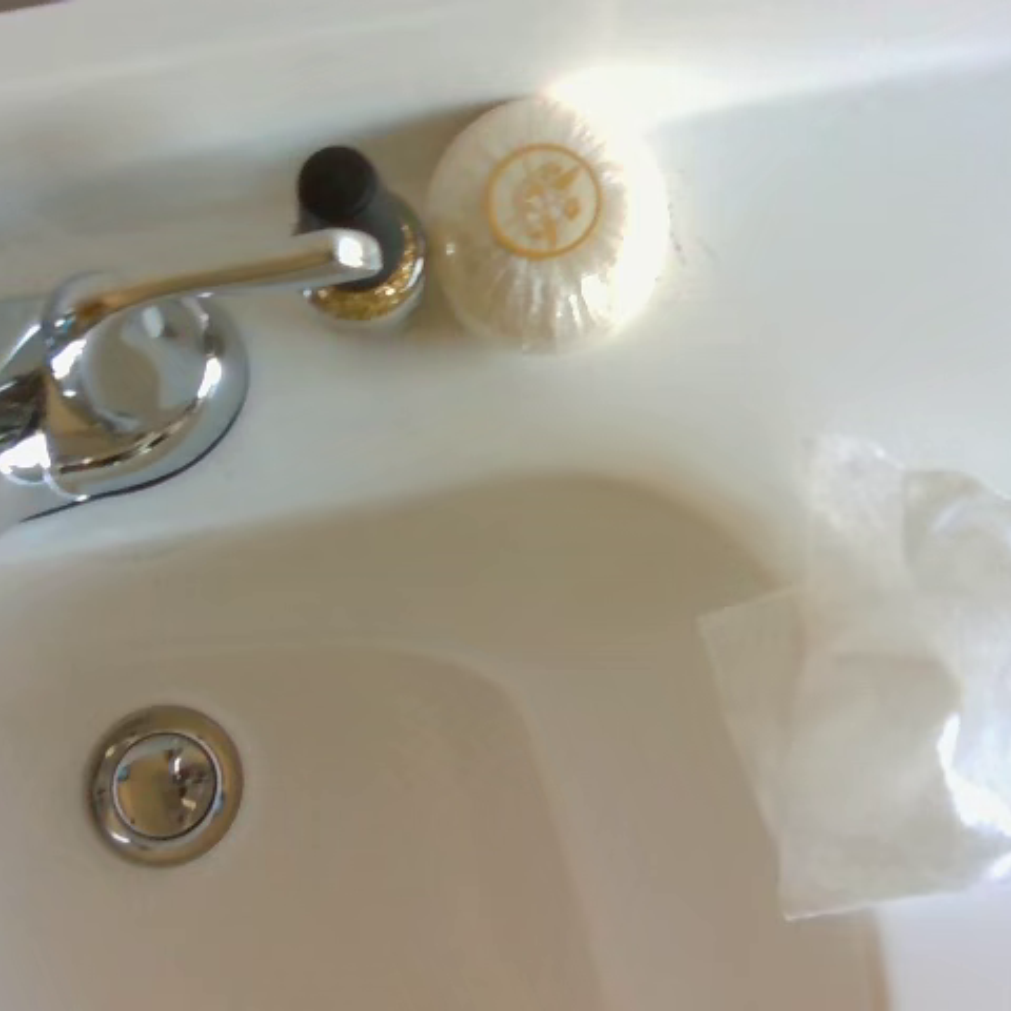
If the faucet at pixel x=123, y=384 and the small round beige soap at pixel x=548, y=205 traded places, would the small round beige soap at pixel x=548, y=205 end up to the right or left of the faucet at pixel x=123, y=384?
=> left
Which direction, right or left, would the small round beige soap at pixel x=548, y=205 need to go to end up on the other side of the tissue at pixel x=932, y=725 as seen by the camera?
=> right
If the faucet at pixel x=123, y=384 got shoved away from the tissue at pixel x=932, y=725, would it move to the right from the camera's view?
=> no
